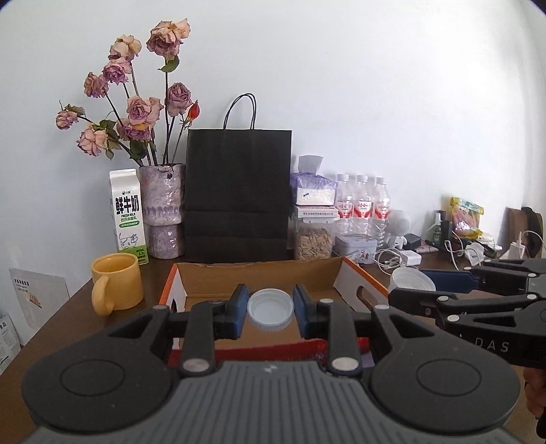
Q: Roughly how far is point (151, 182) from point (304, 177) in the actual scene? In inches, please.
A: Approximately 14.2 in.
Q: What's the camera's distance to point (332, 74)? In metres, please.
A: That's 0.632 m.
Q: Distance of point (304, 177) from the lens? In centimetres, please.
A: About 56.9 cm from the camera.
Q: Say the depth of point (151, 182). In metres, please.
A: Approximately 0.552 m.
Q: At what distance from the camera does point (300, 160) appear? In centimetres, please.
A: It's roughly 67.4 cm from the lens.
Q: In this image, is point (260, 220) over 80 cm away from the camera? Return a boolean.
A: False
